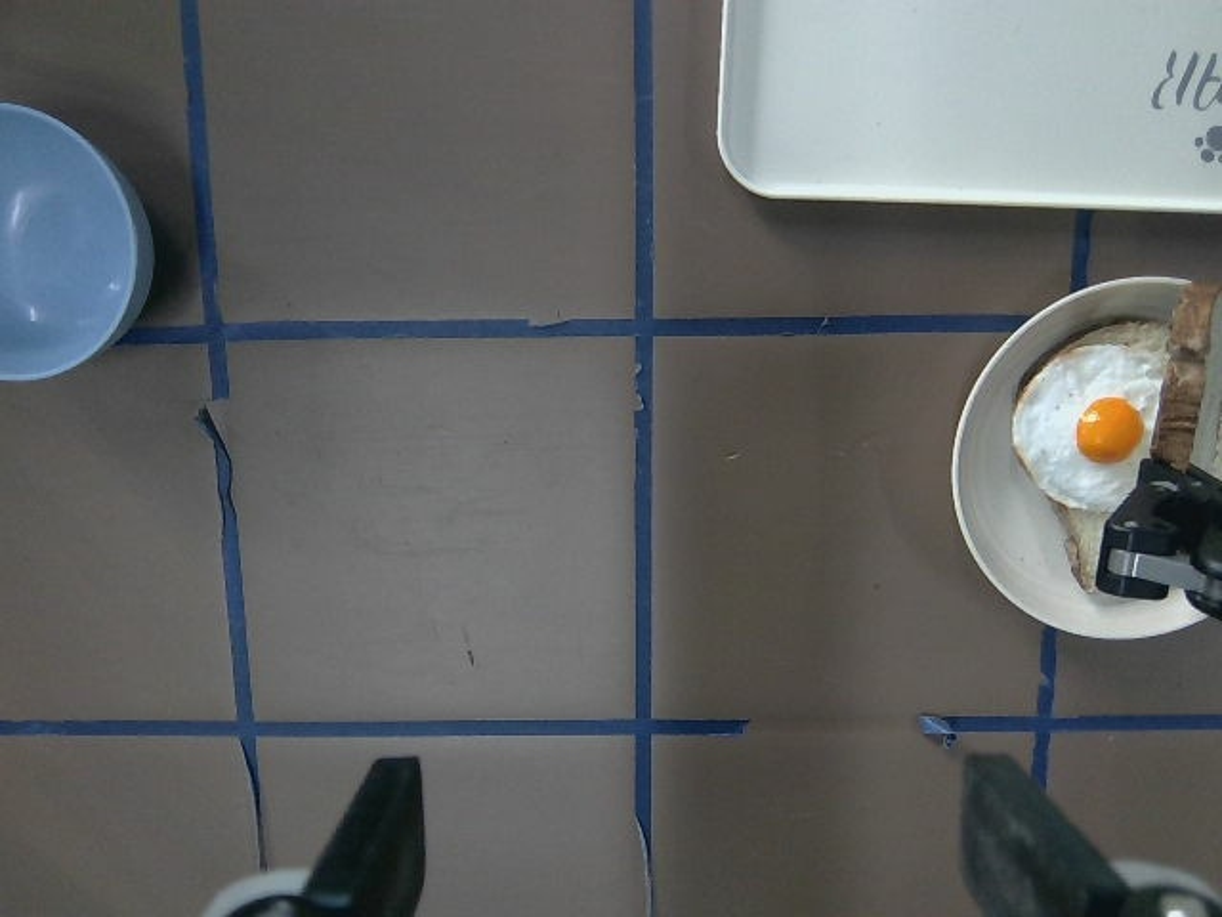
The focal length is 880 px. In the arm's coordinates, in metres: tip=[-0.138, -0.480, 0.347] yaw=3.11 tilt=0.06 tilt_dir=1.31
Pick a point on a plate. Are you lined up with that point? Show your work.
Plate: at (1007, 520)
Going straight down, the gripper lands at: (646, 464)
Error right in the image ≈ 0.205 m
Error up in the image ≈ -0.035 m
Image right, in the arm's axes = (cos(yaw), sin(yaw)) = (cos(3.11), sin(3.11)) = (-1.000, 0.032)
Image up, in the arm's axes = (-sin(yaw), cos(yaw)) = (-0.032, -1.000)
Move = error right × image right + error up × image up = 0.205 × (-1.000, 0.032) + (-0.035) × (-0.032, -1.000) = (-0.204, 0.042) m
New position = tip + move = (-0.138, -0.480) + (-0.204, 0.042) = (-0.342, -0.438) m
Length of the move = √((-0.204)² + 0.042²) = 0.208 m
Lined up (within 0.02 m)? 0.208 ≥ 0.02, so no
